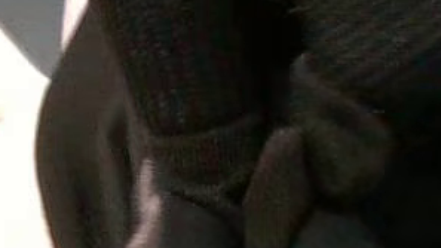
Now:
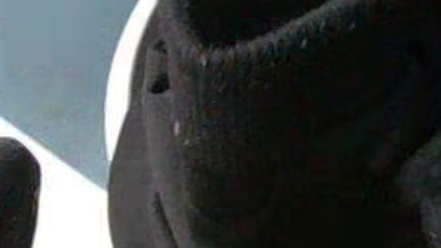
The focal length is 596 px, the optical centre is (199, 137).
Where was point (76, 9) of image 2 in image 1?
out of view
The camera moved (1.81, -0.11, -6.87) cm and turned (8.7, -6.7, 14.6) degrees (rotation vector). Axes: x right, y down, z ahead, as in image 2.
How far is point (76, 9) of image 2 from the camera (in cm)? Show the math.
In image 1: out of view, so can't triangulate
Depth by eye ≈ 38.6 cm
